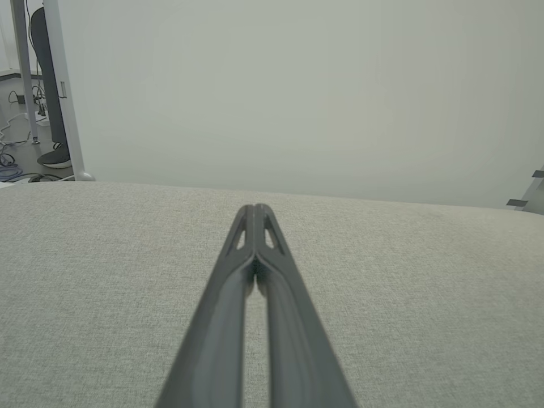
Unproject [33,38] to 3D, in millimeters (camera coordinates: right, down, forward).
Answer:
(-941, -655, 944)

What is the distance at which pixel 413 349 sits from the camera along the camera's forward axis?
0.246m

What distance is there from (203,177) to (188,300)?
473mm

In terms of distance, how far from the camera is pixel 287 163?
68.2cm

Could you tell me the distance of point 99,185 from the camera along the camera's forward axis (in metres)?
0.409

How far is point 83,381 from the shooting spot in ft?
0.581

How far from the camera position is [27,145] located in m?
1.238

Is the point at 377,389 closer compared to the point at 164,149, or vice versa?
the point at 377,389

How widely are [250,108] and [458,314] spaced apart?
0.502m

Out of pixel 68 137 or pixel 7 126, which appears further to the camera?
pixel 7 126

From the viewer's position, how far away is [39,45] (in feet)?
3.046

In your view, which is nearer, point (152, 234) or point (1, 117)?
point (152, 234)

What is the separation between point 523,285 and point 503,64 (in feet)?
1.671

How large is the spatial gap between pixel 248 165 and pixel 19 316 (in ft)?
1.737

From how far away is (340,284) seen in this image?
294 mm

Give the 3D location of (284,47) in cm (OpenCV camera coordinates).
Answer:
(2.5, -31.2, 54.2)

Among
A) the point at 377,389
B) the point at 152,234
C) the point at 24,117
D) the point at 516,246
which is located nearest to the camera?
the point at 377,389

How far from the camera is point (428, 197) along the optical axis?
77.7 centimetres

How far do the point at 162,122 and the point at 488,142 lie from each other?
0.781 metres

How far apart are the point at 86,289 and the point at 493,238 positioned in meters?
0.546

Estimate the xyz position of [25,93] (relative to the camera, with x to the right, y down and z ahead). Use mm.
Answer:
(-1128, -510, 1110)

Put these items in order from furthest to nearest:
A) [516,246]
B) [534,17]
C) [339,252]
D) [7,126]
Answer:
[7,126], [534,17], [516,246], [339,252]

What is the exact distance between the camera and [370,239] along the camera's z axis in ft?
1.231
